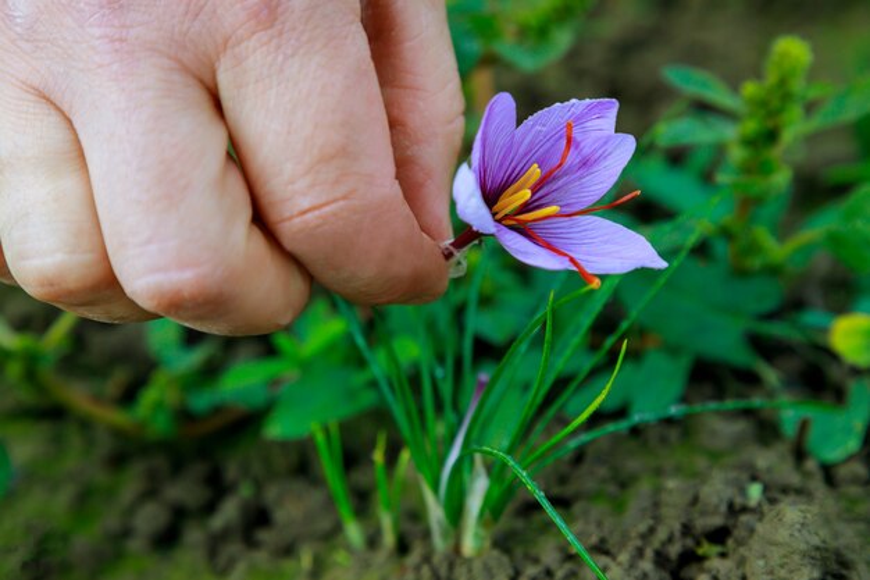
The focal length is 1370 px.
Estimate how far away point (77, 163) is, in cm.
25.7
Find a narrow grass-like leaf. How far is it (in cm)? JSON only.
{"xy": [677, 413], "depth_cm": 31.2}
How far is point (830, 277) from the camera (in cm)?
42.1
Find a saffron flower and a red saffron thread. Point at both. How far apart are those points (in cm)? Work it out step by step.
Saffron flower: pixel (551, 188), depth ~ 28.8 cm
Red saffron thread: pixel (569, 256), depth ~ 26.6 cm
Offset across the image ~ 1.5 cm
Depth offset = 28.8 - 26.6 = 2.2 cm
Straight-line distance = sqrt(offset across the image**2 + depth offset**2) = sqrt(1.5**2 + 2.2**2) = 2.7 cm
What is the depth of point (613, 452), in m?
0.354
